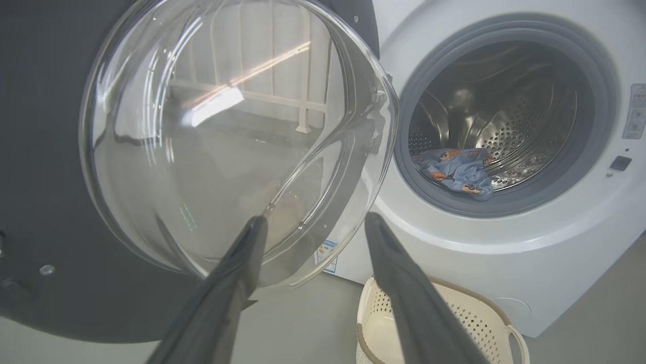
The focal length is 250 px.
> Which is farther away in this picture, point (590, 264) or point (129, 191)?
Point (590, 264).
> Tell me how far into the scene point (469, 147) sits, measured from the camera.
69cm.
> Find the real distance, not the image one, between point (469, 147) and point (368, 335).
55cm.
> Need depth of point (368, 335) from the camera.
52cm.
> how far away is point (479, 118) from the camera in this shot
65cm.
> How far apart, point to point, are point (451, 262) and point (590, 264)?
23cm.
